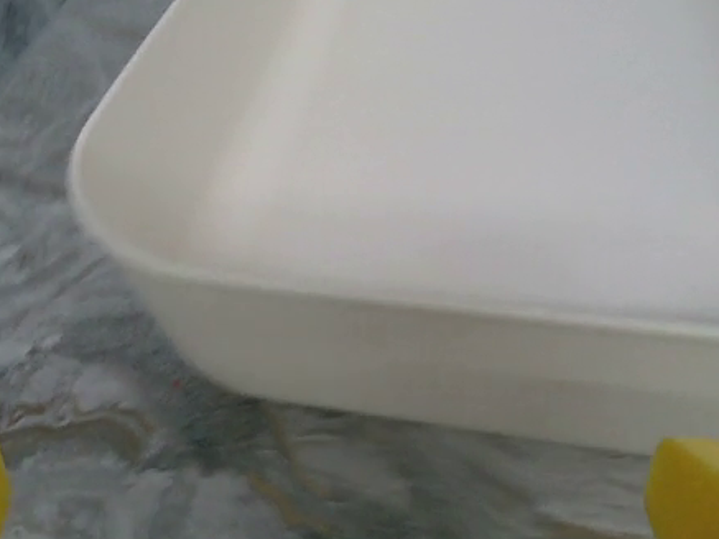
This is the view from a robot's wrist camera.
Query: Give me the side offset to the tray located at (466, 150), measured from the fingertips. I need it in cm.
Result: 5.9 right
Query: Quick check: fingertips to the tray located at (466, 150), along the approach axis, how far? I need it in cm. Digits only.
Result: 18.8
